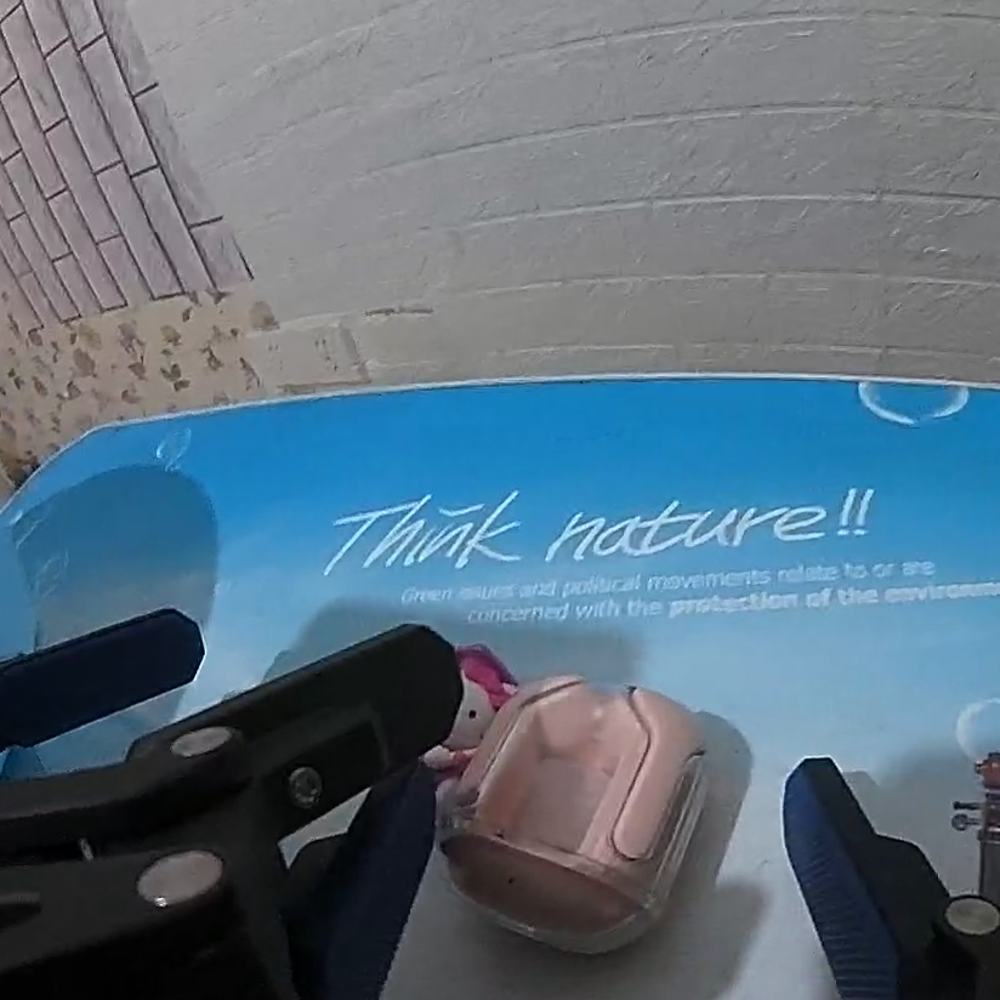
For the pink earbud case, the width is 4.0 cm.
